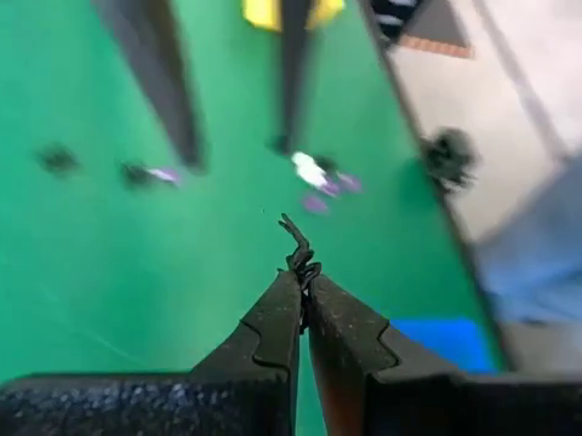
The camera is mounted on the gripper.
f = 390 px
> Check if the spot at <243, 208> is closer to camera than the spot at <517, 400>.
no
> please estimate depth for the spot at <229, 327>
Answer in mm. A rough figure will do. Just the number.
324
> How far is the spot at <496, 179> away from the spot at <337, 79>? Answer in mm. A rough figure will do. Just the number.
1556
> Which is nearer to the camera, would you say: the spot at <502, 158> or the spot at <337, 79>?
spot at <337, 79>
> I want to know how far the spot at <496, 179> is from the camera. Answer in mm. A rough figure will do. Just the number.
1801
